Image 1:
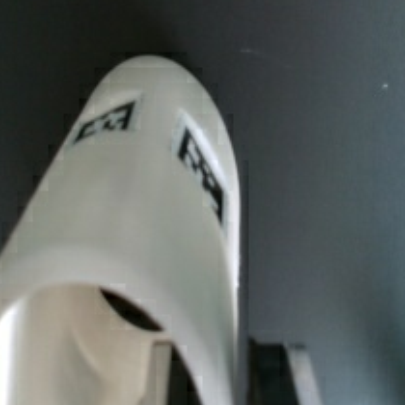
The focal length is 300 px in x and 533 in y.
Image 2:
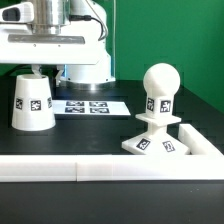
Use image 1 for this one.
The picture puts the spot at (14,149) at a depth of 16cm.
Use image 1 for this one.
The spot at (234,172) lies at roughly 11cm from the camera.
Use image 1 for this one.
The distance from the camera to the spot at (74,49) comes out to 15cm.
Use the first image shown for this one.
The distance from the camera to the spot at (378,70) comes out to 15cm.
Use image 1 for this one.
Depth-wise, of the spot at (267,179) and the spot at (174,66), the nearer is the spot at (174,66).
